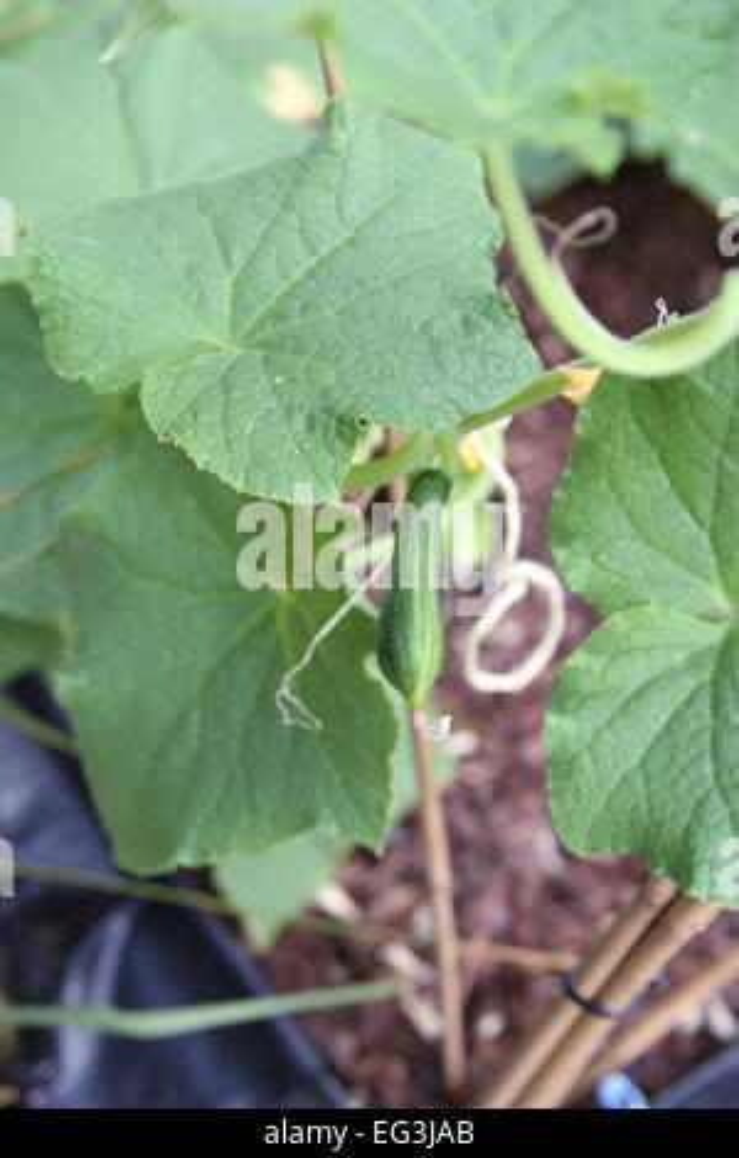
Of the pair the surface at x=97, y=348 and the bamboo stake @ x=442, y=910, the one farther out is the bamboo stake @ x=442, y=910.
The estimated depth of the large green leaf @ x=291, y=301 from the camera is 68.8 cm.
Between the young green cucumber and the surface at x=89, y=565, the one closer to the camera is the young green cucumber.
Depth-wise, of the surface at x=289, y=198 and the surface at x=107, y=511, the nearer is the surface at x=289, y=198.
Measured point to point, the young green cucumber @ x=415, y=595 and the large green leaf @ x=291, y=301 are 10.7 cm apart.
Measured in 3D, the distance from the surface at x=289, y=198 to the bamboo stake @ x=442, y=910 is 33.9 cm.
